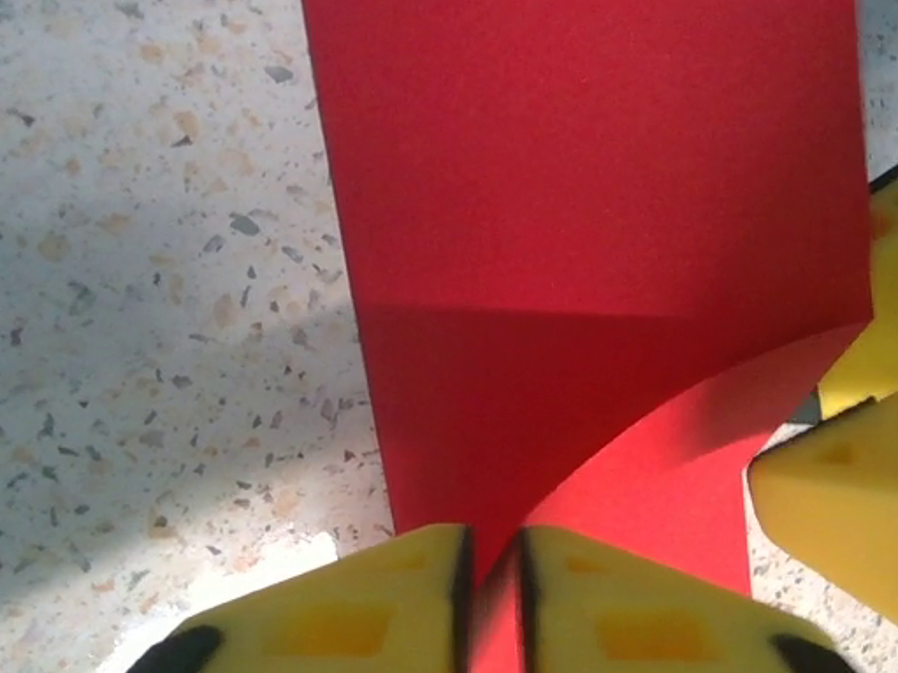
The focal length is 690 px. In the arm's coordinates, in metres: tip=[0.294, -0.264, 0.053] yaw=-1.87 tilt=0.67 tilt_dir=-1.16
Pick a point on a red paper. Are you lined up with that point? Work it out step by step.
Red paper: pixel (589, 88)
Going straight down, the gripper lands at: (385, 478)
Offset right in the picture ≈ 0.026 m
Offset up in the picture ≈ 0.070 m
Picture right, in the arm's axes = (cos(yaw), sin(yaw)) = (cos(-1.87), sin(-1.87)) = (-0.295, -0.956)
Picture up, in the arm's axes = (-sin(yaw), cos(yaw)) = (0.956, -0.295)
Move = offset right * picture right + offset up * picture up = 0.026 * (-0.295, -0.956) + 0.070 * (0.956, -0.295) = (0.059, -0.046) m
Target = tip + move = (0.294, -0.264) + (0.059, -0.046) = (0.353, -0.310) m
Distance to move = sqrt(0.059^2 + (-0.046)^2) = 0.075 m
Lined up (within 0.02 m)? 0.075 >= 0.02, so no
